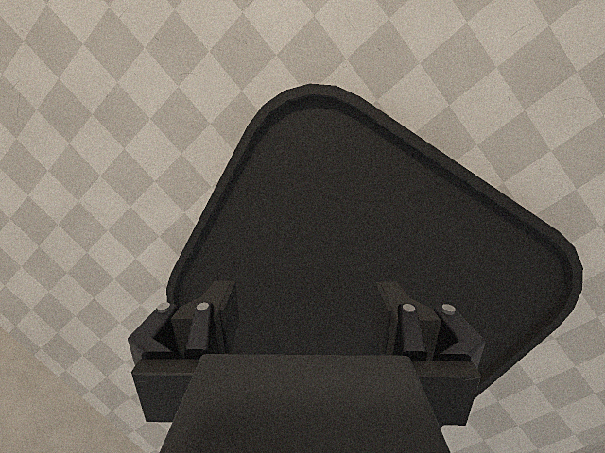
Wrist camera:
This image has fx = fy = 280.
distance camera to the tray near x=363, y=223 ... 20.0 centimeters.
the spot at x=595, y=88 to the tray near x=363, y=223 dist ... 15.3 centimeters.
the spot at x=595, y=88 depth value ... 16.4 centimeters.
